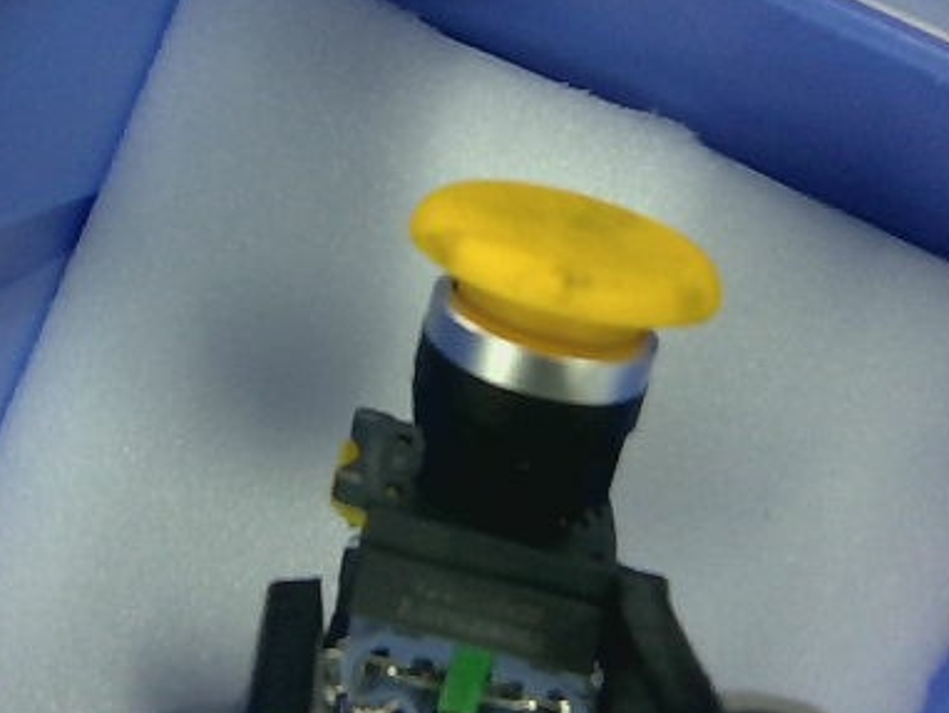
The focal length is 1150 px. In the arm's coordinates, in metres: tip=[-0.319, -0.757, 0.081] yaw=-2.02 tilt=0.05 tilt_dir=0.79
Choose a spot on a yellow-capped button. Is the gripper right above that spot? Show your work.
Yellow-capped button: pixel (560, 272)
Going straight down, the gripper lands at: (463, 652)
Error right in the picture ≈ 0.012 m
Error up in the picture ≈ 0.055 m
Picture right, in the arm's axes = (cos(yaw), sin(yaw)) = (cos(-2.02), sin(-2.02)) = (-0.434, -0.901)
Picture up, in the arm's axes = (-sin(yaw), cos(yaw)) = (0.901, -0.434)
Move = error right * picture right + error up * picture up = 0.012 * (-0.434, -0.901) + 0.055 * (0.901, -0.434) = (0.044, -0.035) m
Goal = tip + move = (-0.319, -0.757) + (0.044, -0.035) = (-0.275, -0.792) m
Length of the move = sqrt(0.044^2 + (-0.035)^2) = 0.056 m
Lined up (within 0.02 m)? 0.056 >= 0.02, so no
